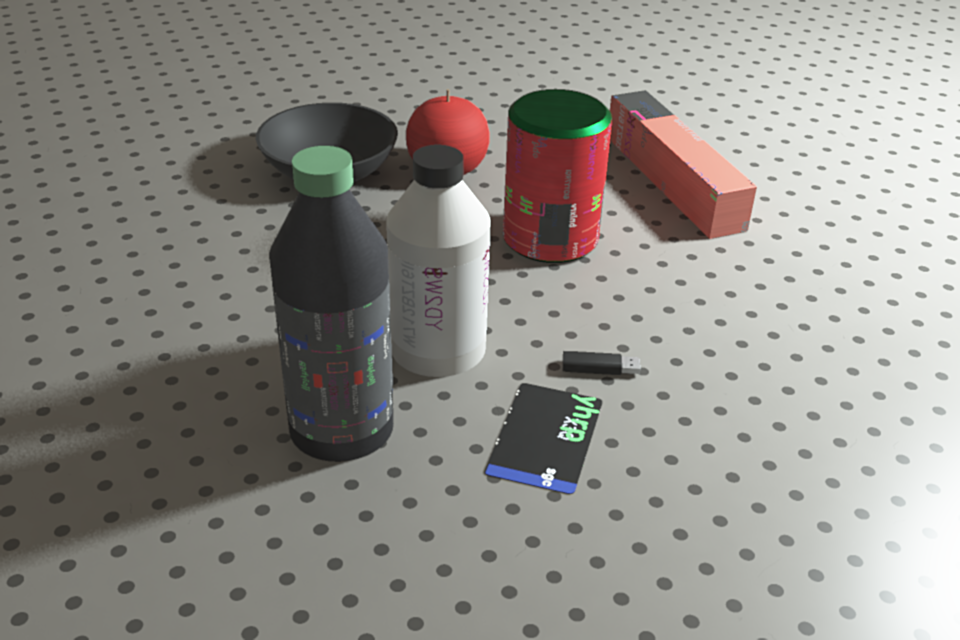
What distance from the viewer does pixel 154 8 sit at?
1179mm

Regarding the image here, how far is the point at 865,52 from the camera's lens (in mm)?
1129

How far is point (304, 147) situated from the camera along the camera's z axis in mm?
916

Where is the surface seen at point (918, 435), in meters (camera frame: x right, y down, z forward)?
(0.270, 0.071, 0.656)

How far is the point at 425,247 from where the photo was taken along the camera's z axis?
24.79 inches

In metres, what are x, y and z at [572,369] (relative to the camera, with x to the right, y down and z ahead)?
(0.060, 0.032, 0.691)

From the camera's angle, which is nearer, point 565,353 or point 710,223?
point 565,353

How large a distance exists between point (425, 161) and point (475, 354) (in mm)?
138

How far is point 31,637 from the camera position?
524 millimetres

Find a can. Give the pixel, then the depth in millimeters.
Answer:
[555,174], 747 millimeters

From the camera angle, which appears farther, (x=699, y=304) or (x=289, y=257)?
(x=699, y=304)

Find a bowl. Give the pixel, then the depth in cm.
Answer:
(328, 129), 92.6 cm

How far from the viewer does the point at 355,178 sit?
2.818 ft

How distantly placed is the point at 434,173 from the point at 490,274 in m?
0.177

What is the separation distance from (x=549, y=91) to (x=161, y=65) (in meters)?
0.471

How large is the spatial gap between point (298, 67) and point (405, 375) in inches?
19.34

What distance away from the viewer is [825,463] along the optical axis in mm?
634

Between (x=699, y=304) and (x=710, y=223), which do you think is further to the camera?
(x=710, y=223)

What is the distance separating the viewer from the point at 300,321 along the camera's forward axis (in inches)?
22.30
